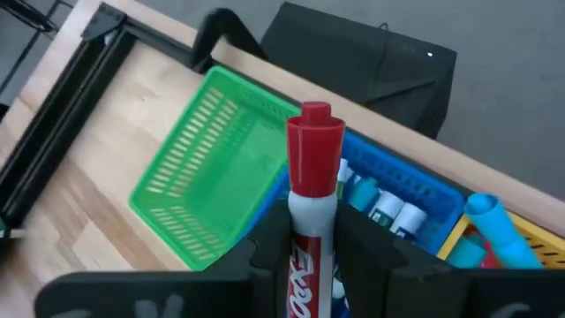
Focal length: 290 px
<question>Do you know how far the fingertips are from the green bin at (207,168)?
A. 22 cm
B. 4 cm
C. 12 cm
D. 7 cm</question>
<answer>A</answer>
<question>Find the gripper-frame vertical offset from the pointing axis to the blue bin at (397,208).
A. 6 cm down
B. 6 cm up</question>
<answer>A</answer>
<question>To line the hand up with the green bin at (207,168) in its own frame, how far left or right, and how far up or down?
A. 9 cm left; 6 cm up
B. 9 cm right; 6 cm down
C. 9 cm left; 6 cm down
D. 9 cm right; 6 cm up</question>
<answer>C</answer>
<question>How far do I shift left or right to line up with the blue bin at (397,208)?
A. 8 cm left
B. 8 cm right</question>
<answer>B</answer>
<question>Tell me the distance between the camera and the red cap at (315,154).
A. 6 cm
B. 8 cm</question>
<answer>B</answer>
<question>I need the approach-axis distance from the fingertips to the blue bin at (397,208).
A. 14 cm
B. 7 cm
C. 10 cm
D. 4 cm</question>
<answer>C</answer>
